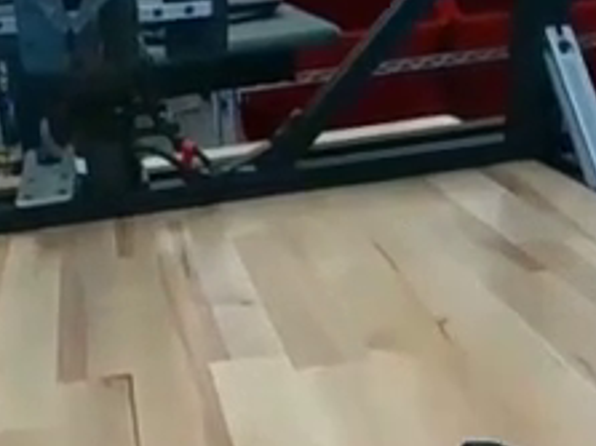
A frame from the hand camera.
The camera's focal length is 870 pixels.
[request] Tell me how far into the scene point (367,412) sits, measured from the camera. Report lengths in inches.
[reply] Around 17.1 in
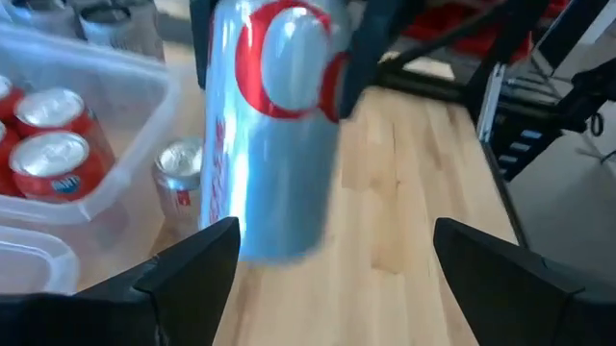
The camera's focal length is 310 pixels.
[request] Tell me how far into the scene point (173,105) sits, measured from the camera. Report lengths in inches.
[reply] Around 12.0 in
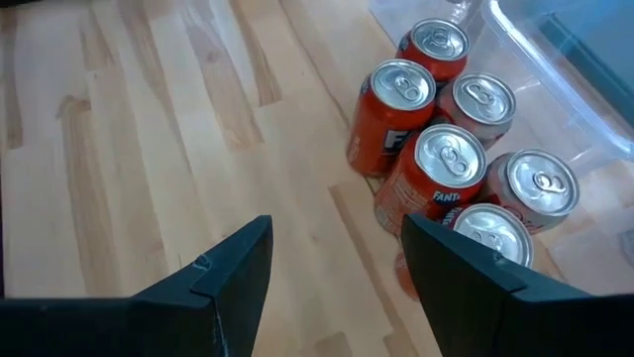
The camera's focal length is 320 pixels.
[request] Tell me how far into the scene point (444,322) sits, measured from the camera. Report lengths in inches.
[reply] Around 3.4 in
